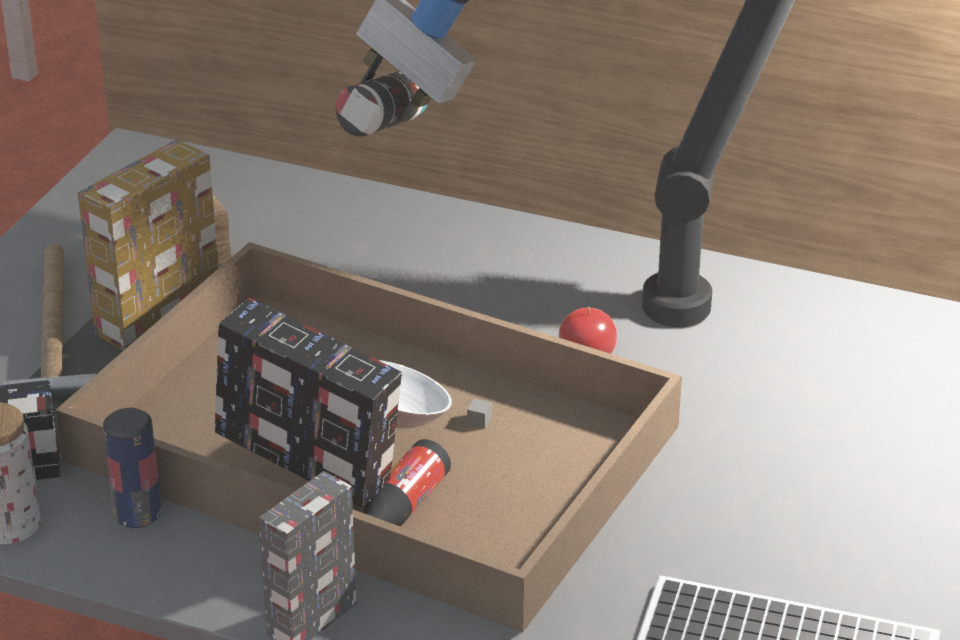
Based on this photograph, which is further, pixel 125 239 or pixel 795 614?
pixel 125 239

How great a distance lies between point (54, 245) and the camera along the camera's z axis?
2840 mm

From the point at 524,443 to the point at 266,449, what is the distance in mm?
320

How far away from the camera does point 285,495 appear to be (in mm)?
2352

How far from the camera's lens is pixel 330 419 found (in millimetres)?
2313

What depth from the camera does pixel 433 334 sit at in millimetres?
2671

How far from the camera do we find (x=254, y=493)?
237.6cm

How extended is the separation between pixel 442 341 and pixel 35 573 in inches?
23.33

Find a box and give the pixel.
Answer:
(305,399)

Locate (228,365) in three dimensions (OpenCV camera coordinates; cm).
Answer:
(-27.3, 4.9, 235.5)

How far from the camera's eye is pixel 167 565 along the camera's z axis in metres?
2.37

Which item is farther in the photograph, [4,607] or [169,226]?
[4,607]

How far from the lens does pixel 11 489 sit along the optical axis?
92.33 inches

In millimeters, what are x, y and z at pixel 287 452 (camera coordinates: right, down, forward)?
(-211, 145, 2380)

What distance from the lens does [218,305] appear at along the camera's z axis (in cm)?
271.2

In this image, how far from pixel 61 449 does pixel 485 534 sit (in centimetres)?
50.6

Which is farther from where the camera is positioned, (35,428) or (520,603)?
(35,428)

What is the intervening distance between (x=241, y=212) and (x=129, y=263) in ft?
1.15
